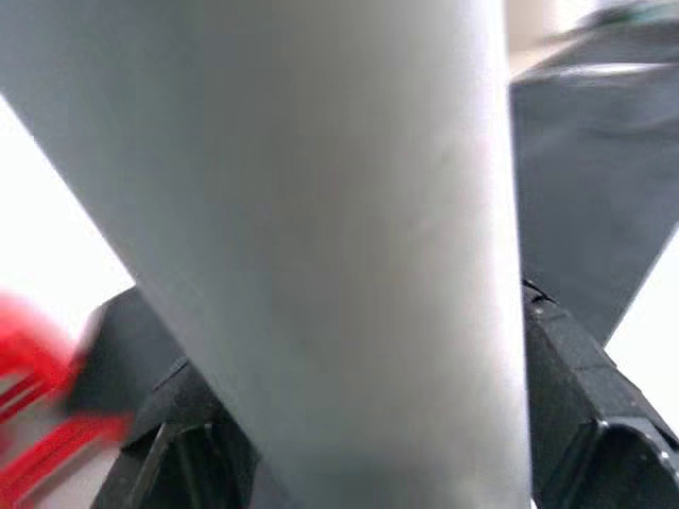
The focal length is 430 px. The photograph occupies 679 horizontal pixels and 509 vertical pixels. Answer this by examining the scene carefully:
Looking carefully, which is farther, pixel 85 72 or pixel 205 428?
pixel 205 428

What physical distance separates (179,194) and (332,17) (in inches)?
0.87

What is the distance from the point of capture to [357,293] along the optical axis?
0.160 ft

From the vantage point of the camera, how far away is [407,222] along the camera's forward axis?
46mm

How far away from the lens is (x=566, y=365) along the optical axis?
0.062 m

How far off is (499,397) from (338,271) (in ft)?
0.097

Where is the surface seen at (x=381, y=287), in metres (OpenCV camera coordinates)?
(0.004, 0.005, 0.049)

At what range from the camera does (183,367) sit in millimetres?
72

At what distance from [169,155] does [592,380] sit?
0.062m

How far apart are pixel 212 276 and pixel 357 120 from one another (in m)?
0.024

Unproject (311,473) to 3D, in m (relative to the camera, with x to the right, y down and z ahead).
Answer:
(-0.005, 0.032, 0.061)

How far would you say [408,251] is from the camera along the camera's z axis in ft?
0.157

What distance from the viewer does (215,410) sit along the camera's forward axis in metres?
0.063

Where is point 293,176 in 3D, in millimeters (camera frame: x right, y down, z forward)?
(-5, -7, 42)

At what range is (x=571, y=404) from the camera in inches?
2.38

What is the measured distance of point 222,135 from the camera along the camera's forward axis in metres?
0.039

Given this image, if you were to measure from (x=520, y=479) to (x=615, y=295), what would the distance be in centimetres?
25.0

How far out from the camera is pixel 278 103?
0.038 meters

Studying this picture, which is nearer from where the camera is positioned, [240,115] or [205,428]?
[240,115]

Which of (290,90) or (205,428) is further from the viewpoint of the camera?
(205,428)
